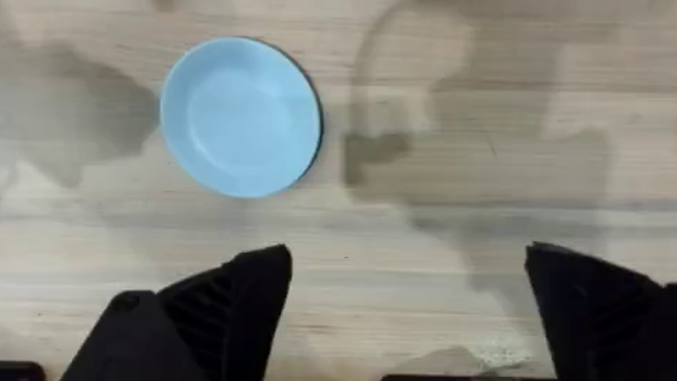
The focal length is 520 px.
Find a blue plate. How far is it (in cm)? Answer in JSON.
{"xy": [241, 117], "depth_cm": 37.4}
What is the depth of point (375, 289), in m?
0.422
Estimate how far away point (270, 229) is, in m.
0.406
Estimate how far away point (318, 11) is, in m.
0.354
